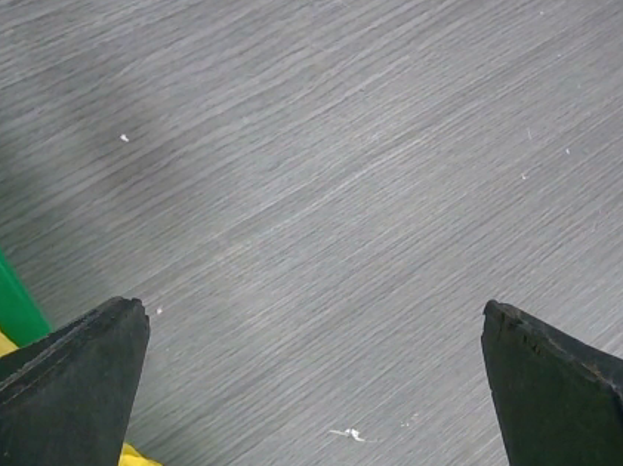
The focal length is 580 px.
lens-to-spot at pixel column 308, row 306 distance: 28 centimetres.
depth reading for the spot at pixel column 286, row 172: 26 centimetres.
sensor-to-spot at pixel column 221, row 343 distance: 26 centimetres.
